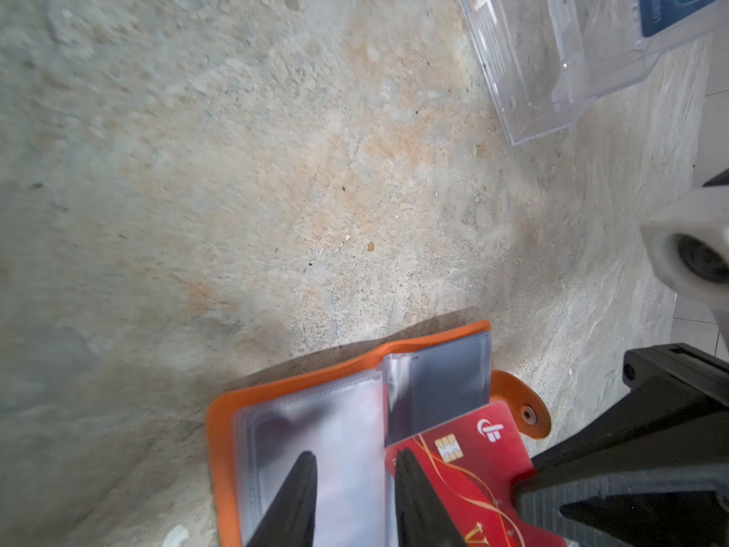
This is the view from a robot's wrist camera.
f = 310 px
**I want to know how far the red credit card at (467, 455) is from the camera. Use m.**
0.129 meters

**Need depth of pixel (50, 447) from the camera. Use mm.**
74 millimeters

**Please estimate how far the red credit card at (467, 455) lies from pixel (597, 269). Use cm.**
25.0 centimeters

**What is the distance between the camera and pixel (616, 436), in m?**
0.121 meters

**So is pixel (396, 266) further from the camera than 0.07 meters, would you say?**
yes

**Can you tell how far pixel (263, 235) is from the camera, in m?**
0.104 meters

